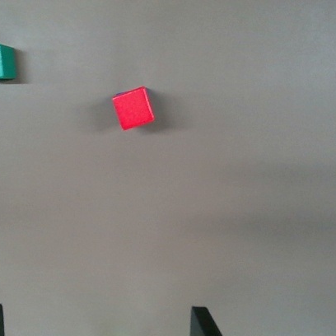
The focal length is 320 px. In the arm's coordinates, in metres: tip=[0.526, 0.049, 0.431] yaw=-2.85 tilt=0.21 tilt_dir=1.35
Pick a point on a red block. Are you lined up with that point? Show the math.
Red block: at (132, 108)
Going straight down, the gripper lands at: (137, 161)
Error right in the image ≈ -0.003 m
Error up in the image ≈ 0.095 m
Image right, in the arm's axes = (cos(yaw), sin(yaw)) = (cos(-2.85), sin(-2.85)) = (-0.958, -0.287)
Image up, in the arm's axes = (-sin(yaw), cos(yaw)) = (0.287, -0.958)
Move = error right × image right + error up × image up = -0.003 × (-0.958, -0.287) + 0.095 × (0.287, -0.958) = (0.030, -0.090) m
Target = tip + move = (0.526, 0.049) + (0.030, -0.090) = (0.556, -0.041) m
Length of the move = √(0.030² + (-0.090)²) = 0.095 m
Lined up (within 0.02 m)? 0.095 ≥ 0.02, so no
